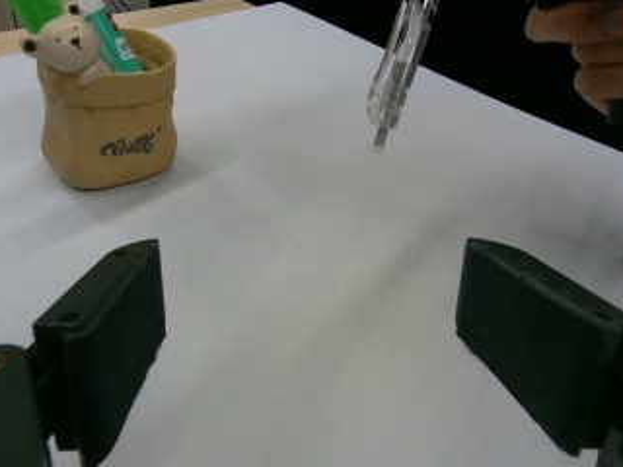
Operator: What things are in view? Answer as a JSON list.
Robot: ["pen holder with a bear figure", "green and white tube", "bright green object", "clear pen-like object", "hand", "white tabletop", "black gripper jaws"]
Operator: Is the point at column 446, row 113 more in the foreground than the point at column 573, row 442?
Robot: no
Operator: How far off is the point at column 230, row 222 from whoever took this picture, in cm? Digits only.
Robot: 26.7
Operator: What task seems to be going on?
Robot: Possibly handing a pen to the gripper
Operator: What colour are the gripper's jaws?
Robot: The gripper's jaws are black.
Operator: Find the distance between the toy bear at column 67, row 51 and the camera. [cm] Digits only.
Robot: 19.4
